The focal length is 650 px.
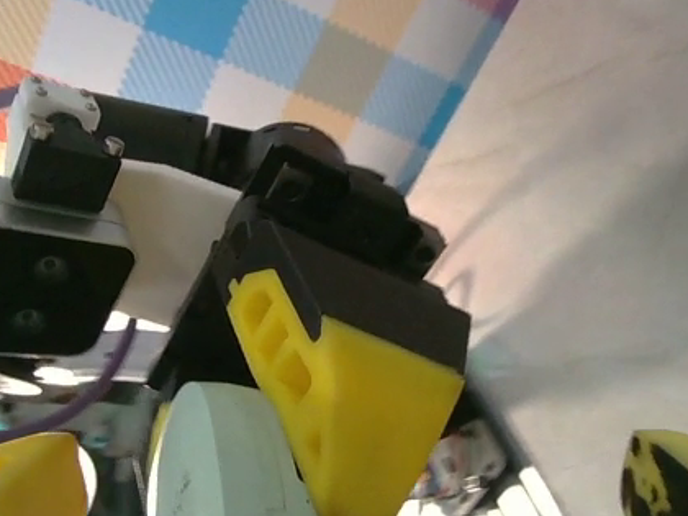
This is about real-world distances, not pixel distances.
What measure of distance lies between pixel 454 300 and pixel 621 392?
0.688 ft

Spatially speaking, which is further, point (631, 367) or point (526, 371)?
point (526, 371)

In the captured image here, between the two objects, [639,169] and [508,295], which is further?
[508,295]

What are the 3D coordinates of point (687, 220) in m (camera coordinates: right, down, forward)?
(0.228, -0.025, 0.425)

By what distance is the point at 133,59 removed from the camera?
66.7cm

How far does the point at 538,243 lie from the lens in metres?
0.545

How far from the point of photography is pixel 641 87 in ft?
1.604

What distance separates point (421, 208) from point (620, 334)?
314 millimetres

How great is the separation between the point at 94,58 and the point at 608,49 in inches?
19.68

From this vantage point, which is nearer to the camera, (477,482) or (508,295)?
(477,482)

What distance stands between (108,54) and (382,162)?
341 millimetres

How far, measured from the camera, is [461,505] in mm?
531

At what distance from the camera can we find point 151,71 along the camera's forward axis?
67.7 centimetres

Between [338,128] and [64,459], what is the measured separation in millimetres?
700

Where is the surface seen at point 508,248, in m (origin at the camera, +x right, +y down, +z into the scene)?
(0.147, -0.009, 0.575)

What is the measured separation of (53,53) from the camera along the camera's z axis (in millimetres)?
645

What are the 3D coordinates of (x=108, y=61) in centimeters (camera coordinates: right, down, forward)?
(-24.7, -20.6, 66.2)

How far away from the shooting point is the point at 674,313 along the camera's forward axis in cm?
41.7

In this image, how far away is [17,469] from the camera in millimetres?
79

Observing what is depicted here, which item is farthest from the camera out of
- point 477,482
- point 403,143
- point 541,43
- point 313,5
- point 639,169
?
point 403,143

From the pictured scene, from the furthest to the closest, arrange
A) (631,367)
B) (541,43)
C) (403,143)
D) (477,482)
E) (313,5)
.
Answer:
(403,143), (313,5), (541,43), (477,482), (631,367)

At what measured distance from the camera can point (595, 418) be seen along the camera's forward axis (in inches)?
17.64

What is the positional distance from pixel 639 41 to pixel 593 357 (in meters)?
0.253
